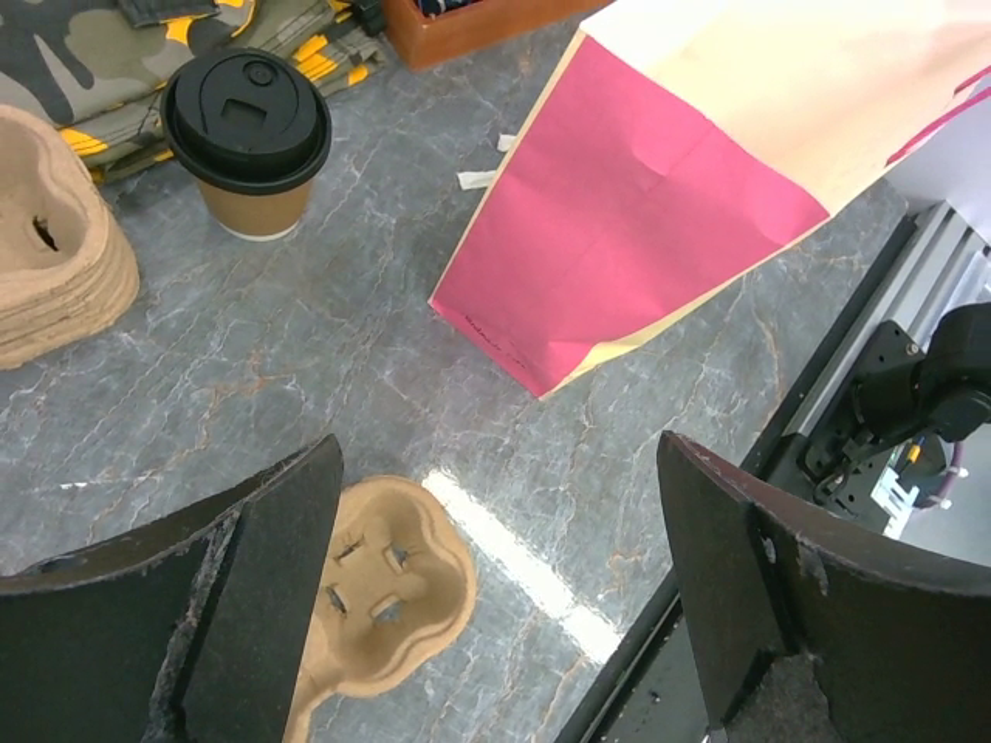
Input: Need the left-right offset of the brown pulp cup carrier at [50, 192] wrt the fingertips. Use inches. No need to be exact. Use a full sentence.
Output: The arm's lateral step to align the jaws with the brown pulp cup carrier at [50, 192] is 8 in left.
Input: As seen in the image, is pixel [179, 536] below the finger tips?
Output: Yes.
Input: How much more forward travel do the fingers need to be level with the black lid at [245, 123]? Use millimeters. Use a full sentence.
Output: The axial distance from the jaws to the black lid at [245, 123] is 230 mm.
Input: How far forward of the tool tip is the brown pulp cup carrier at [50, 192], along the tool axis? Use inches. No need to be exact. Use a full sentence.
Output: The approach depth from the fingertips to the brown pulp cup carrier at [50, 192] is about 7 in.
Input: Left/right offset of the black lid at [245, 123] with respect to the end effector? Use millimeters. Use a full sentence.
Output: Seen from the wrist camera, the black lid at [245, 123] is offset from the fingertips by 137 mm left.
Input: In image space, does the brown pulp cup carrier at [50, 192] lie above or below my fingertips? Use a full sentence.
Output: In the picture, the brown pulp cup carrier at [50, 192] is above the fingertips.
